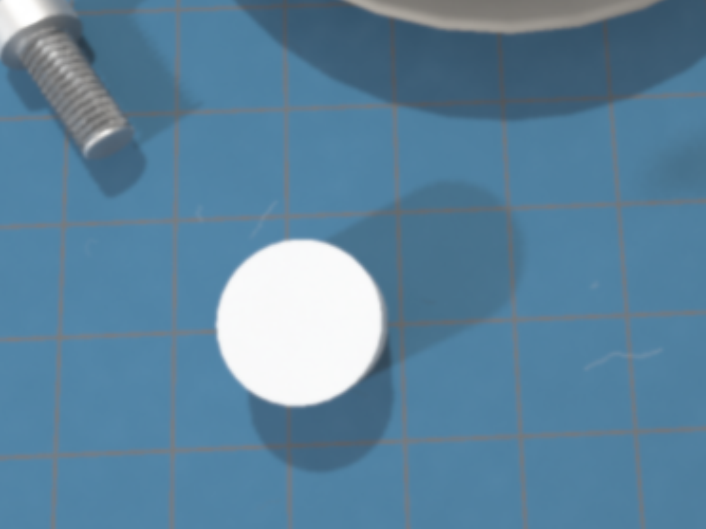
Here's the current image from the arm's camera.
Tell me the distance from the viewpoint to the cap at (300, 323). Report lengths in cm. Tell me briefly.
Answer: Approximately 16.3 cm.
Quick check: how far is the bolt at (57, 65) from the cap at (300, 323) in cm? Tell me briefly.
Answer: Approximately 7.8 cm.
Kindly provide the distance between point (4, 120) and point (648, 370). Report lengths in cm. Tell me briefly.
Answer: Roughly 15.4 cm.
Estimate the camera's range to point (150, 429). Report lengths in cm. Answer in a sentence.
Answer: The depth is 18.9 cm.
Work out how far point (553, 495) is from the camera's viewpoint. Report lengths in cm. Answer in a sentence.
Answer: It's roughly 18.0 cm from the lens.
